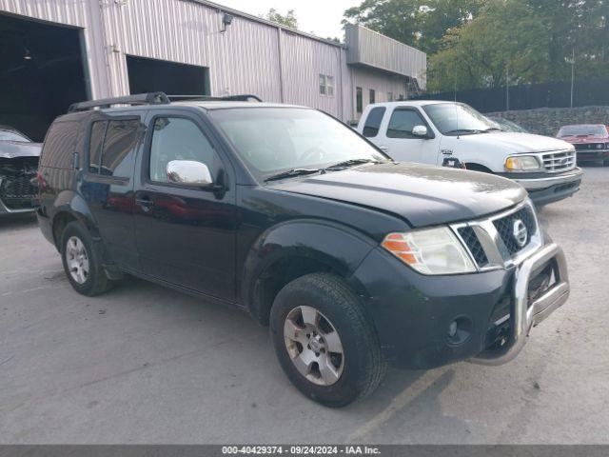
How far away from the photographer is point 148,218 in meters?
3.92

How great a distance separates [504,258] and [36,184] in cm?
535

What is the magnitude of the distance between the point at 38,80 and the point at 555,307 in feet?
87.3

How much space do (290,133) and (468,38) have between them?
118ft

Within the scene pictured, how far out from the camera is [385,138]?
8.43 metres

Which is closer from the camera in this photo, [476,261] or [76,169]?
[476,261]

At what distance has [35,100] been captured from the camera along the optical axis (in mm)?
25141

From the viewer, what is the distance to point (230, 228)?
10.9 ft

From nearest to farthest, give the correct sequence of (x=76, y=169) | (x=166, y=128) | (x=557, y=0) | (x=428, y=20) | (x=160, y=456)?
(x=160, y=456) → (x=166, y=128) → (x=76, y=169) → (x=557, y=0) → (x=428, y=20)

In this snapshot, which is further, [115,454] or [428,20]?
[428,20]

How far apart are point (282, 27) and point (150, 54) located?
7.07m

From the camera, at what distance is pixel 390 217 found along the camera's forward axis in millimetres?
2627

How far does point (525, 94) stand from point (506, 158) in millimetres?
24216

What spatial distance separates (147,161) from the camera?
156 inches

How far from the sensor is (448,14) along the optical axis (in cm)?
4859

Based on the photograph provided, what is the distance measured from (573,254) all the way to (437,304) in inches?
158

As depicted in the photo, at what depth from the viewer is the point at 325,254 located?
2.73 meters

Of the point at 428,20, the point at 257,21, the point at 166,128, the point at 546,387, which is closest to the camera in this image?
the point at 546,387

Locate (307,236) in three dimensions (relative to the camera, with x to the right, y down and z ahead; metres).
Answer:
(0.02, 0.05, 2.82)

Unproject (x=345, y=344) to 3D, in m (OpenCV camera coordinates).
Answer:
(0.22, 0.62, 2.66)

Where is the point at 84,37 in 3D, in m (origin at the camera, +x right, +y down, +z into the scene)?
(-5.65, -4.89, 12.81)

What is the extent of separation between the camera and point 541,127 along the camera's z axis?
2612cm

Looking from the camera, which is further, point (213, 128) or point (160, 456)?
point (213, 128)
